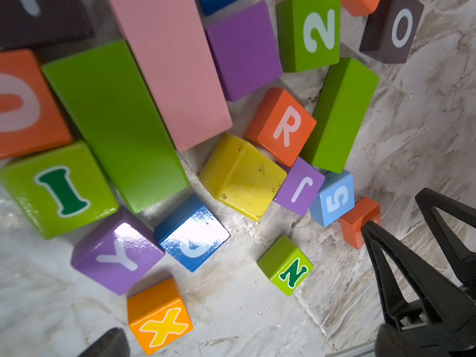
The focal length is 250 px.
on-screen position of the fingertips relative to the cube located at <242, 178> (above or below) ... below
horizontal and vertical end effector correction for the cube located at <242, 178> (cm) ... 0.4 left, 4.4 up
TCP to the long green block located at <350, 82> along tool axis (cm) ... 9.4
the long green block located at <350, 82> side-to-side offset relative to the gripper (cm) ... 5.7 right
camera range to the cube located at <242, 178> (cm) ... 11.6
